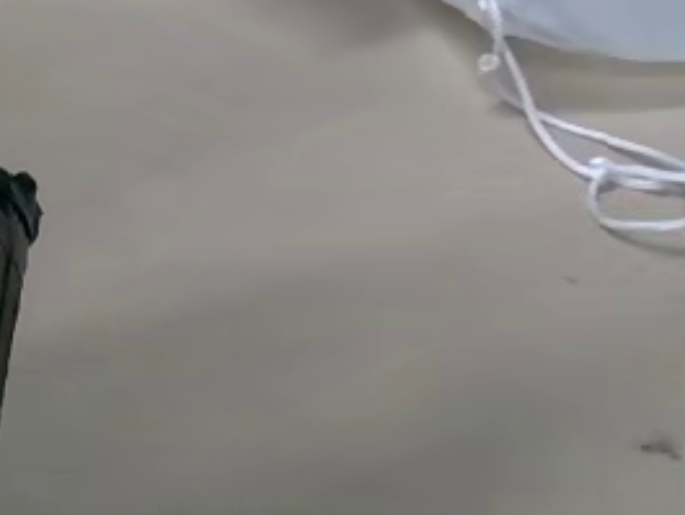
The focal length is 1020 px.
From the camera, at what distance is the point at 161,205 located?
272 millimetres

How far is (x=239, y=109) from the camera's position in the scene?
1.006 ft

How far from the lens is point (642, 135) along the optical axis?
0.316m

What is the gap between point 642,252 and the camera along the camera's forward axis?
27.8cm

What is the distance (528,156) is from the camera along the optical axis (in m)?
0.304

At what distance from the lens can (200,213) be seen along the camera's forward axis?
27.1 centimetres

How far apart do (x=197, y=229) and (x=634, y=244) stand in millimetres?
116

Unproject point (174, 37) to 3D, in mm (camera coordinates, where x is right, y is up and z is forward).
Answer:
(-56, 73, 332)

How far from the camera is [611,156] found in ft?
1.009

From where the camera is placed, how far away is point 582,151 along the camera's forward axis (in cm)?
30.8

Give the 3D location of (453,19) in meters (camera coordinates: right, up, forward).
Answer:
(0.039, 0.083, 0.354)

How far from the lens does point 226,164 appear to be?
0.942 feet

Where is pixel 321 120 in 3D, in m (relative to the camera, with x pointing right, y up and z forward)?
(-0.006, 0.041, 0.307)
